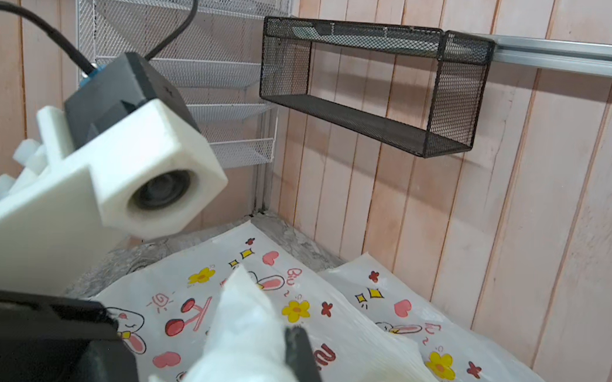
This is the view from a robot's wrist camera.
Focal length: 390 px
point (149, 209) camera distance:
0.118 m.
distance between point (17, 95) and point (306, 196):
0.532 m.
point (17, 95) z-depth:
0.573 m.
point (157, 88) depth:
0.128 m.
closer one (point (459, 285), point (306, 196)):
Point (459, 285).
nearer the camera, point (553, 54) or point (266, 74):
Point (553, 54).
